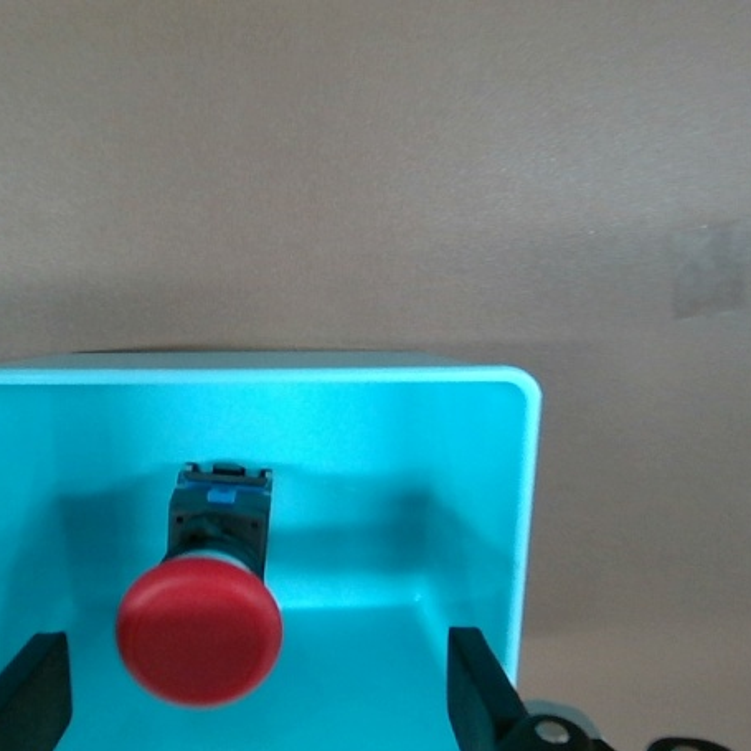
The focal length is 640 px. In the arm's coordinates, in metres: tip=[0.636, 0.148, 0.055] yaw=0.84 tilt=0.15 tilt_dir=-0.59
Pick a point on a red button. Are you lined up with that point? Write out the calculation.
Red button: pixel (198, 624)
Going straight down, the gripper lands at: (262, 645)
Gap right in the picture ≈ -0.015 m
Gap up in the picture ≈ 0.014 m
Picture right, in the arm's axes = (cos(yaw), sin(yaw)) = (cos(0.84), sin(0.84)) = (0.667, 0.745)
Picture up, in the arm's axes = (-sin(yaw), cos(yaw)) = (-0.745, 0.667)
Move = gap right · picture right + gap up · picture up = -0.015 · (0.667, 0.745) + 0.014 · (-0.745, 0.667) = (-0.020, -0.002) m
New position = tip + move = (0.636, 0.148) + (-0.020, -0.002) = (0.616, 0.146) m
Length of the move = √((-0.020)² + (-0.002)²) = 0.02010 m
Lined up (within 0.02 m)? 0.02010 ≥ 0.02, so no
